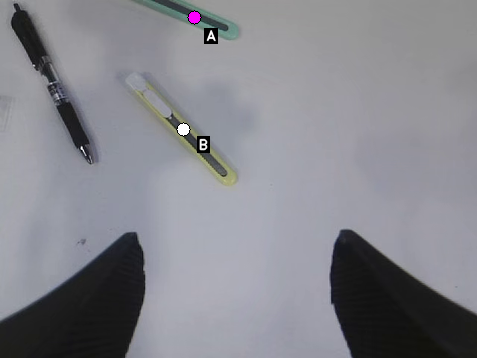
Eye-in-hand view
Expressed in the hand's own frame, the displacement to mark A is 33 mm to the left, 57 mm up and 253 mm forward.
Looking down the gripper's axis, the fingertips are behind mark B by 203 mm.
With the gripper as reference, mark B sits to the left.
